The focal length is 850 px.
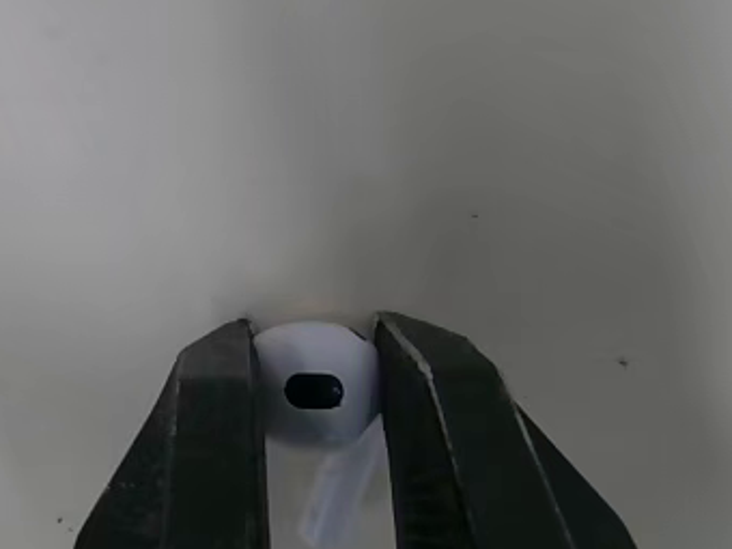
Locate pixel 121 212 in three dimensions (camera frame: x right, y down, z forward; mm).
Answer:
(-29, -7, 96)

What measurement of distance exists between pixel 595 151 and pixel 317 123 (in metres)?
0.031

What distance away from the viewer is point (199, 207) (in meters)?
0.097

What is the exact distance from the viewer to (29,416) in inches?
4.04

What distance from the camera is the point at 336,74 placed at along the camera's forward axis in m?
0.092

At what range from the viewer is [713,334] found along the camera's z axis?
0.107m

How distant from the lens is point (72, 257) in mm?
97

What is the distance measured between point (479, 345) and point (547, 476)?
3.3cm

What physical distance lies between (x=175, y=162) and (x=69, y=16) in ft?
0.065

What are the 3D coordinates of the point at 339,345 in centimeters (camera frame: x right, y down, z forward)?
(-0.3, 0.8, 9.2)

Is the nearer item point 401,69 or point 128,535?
point 128,535

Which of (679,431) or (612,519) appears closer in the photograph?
(612,519)

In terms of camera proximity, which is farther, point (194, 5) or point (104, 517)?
point (194, 5)

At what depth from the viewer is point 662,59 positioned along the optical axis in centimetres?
9.6

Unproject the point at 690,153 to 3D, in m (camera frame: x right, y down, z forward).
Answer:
(0.036, -0.014, 0.100)

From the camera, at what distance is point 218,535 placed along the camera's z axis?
64 millimetres

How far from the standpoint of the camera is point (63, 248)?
0.316 feet

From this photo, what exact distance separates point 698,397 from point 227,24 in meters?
0.073

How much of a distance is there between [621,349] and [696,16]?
0.129ft

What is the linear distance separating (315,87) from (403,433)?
0.039m

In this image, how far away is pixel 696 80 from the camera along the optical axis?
0.319 feet
